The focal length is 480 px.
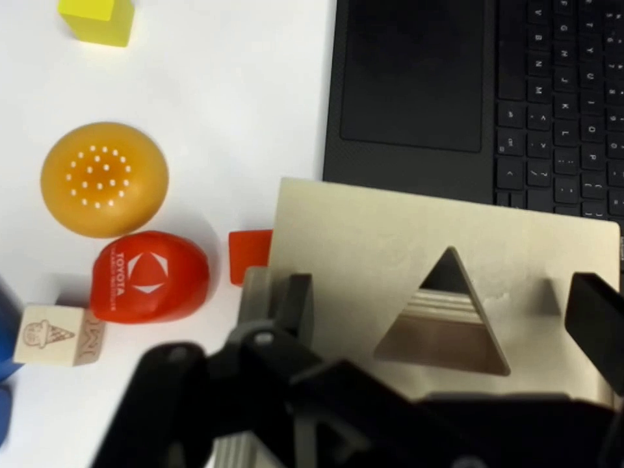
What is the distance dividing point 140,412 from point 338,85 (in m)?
0.255

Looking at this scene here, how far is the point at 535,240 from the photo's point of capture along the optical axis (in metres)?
0.167

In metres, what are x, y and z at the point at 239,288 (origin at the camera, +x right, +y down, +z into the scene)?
(-0.042, 0.033, 0.287)

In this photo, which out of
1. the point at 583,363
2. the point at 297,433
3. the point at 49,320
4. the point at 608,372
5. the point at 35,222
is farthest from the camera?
the point at 35,222

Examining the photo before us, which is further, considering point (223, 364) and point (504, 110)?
point (504, 110)

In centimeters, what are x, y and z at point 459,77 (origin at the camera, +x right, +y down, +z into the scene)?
(9.8, -10.3, 30.9)

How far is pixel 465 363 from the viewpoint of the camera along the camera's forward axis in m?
0.160

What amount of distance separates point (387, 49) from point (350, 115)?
0.053m

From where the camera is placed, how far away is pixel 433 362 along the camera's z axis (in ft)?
0.525

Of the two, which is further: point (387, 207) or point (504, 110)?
point (504, 110)

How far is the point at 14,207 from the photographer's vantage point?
29.6 cm

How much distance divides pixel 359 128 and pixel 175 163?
11.6 centimetres

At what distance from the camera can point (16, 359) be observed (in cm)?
25.1

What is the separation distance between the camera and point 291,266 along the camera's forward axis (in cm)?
16.3

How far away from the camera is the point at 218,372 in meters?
0.112

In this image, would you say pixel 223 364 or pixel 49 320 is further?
pixel 49 320

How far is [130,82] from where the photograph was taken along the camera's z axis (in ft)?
1.018

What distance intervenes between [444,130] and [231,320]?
178mm

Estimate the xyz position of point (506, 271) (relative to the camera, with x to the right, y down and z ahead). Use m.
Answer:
(0.069, 0.013, 0.164)

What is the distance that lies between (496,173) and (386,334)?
17.8 centimetres

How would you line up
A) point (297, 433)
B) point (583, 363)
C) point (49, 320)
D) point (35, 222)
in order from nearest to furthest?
point (297, 433) → point (583, 363) → point (49, 320) → point (35, 222)

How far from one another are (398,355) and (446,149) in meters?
0.178

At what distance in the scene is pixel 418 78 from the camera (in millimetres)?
308
